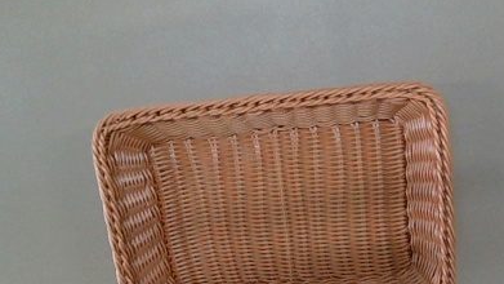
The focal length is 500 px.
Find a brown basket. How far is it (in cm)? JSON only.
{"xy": [273, 213], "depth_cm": 54.8}
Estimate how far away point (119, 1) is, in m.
0.503
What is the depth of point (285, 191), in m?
0.542
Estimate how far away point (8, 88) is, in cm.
52.3
